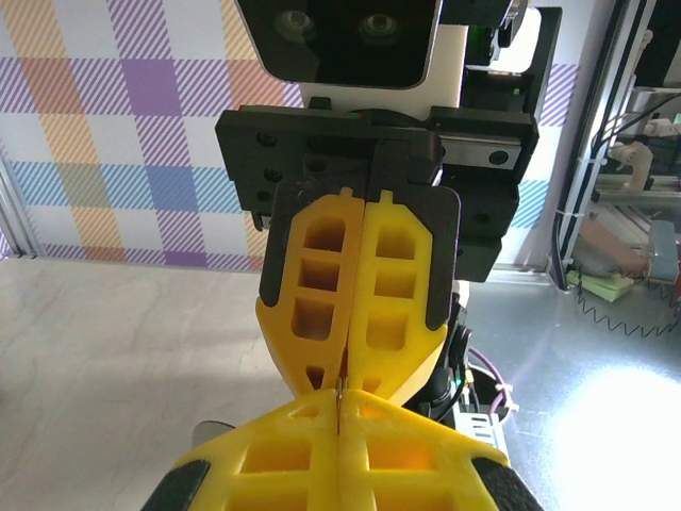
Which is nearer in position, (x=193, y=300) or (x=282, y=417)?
(x=282, y=417)

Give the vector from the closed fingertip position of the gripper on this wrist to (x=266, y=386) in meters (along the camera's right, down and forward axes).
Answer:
(-0.085, 0.126, 0.424)

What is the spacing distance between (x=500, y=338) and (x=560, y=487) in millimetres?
217

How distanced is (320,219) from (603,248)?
0.781 meters

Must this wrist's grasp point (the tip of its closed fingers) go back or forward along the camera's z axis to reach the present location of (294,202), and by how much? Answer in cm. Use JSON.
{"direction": "forward", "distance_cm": 2.5}

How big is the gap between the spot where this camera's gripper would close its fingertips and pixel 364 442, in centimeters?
2.4

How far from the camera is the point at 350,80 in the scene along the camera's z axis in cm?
11.2

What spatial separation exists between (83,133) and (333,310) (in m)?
0.805

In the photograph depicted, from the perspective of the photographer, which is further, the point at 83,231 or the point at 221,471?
the point at 83,231

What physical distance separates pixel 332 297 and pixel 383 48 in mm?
63

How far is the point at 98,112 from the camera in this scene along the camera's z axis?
71.4 centimetres

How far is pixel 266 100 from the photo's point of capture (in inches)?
26.45

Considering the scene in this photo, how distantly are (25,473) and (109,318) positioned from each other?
248mm

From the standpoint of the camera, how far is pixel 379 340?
0.366ft

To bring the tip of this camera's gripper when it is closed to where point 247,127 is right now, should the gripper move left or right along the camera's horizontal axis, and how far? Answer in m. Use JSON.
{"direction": "left", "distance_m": 0.027}

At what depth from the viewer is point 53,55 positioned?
2.209 feet

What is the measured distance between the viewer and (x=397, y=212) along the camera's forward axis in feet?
0.377

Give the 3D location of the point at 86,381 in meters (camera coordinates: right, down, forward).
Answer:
(-0.314, 0.158, 0.524)

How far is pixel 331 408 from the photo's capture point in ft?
0.266

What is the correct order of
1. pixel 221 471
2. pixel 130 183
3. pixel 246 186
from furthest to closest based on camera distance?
pixel 130 183
pixel 246 186
pixel 221 471

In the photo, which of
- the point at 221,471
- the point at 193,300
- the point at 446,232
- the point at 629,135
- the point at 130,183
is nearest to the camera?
the point at 221,471

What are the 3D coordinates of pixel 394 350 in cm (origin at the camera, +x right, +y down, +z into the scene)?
(1.5, 2.4, 10.6)

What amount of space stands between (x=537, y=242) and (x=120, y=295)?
71.9 centimetres

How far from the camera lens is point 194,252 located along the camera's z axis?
836mm

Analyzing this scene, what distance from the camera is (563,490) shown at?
0.404 meters

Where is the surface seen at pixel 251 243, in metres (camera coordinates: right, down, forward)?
(-0.160, -0.027, 0.810)

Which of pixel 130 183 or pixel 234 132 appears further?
pixel 130 183
